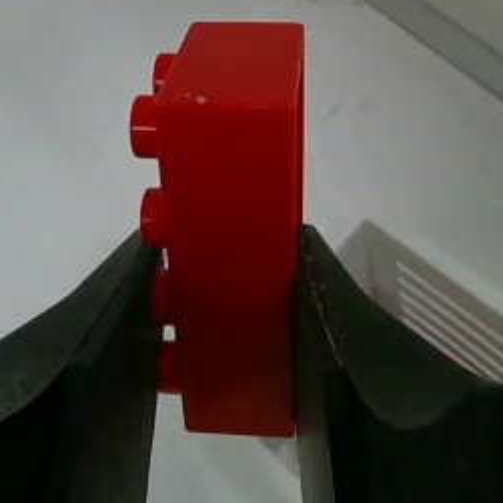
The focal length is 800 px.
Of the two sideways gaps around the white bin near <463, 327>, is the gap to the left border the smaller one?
no
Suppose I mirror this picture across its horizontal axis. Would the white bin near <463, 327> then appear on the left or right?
right
